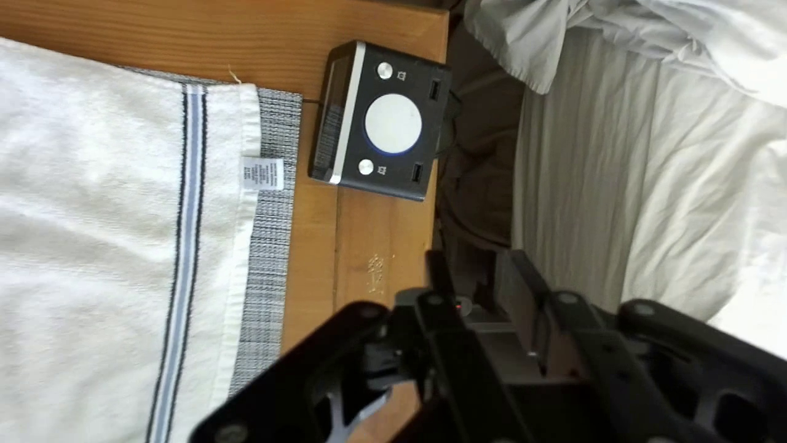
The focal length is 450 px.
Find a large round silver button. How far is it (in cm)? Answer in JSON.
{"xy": [394, 123], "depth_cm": 30.6}
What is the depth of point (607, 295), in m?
0.530
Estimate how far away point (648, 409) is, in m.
0.077
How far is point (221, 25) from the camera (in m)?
0.334
